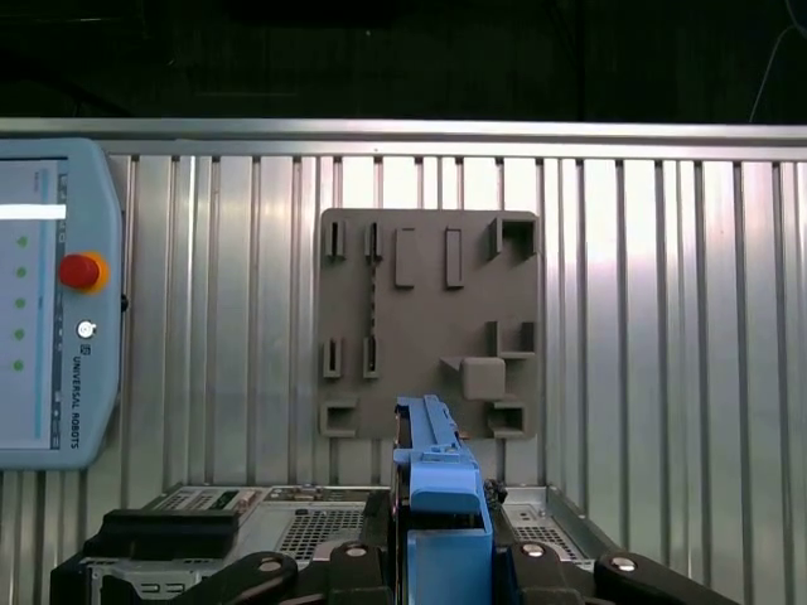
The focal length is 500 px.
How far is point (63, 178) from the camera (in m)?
0.44
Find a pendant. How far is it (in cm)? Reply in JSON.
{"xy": [57, 303], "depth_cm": 43.8}
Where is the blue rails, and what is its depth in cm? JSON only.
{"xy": [445, 485], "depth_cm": 13.2}
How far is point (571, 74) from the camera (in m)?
1.32
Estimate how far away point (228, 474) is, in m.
0.47
